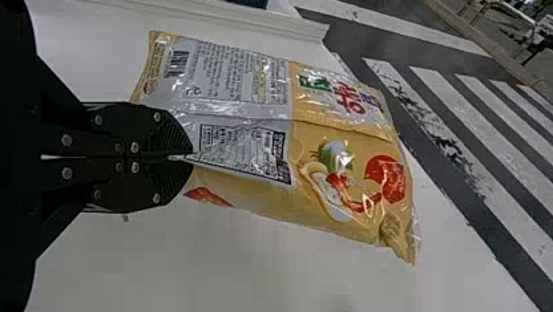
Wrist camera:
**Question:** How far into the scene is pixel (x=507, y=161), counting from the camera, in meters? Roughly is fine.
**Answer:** 2.5 m

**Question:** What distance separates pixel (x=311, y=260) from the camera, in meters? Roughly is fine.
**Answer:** 0.3 m

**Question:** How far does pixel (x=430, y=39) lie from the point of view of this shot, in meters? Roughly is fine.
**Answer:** 4.3 m

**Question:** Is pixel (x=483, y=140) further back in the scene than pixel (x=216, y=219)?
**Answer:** Yes

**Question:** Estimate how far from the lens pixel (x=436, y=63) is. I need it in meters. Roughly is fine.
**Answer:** 3.6 m

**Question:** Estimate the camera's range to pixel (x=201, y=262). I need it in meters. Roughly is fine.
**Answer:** 0.3 m

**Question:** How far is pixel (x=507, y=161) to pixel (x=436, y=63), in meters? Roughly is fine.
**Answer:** 1.7 m

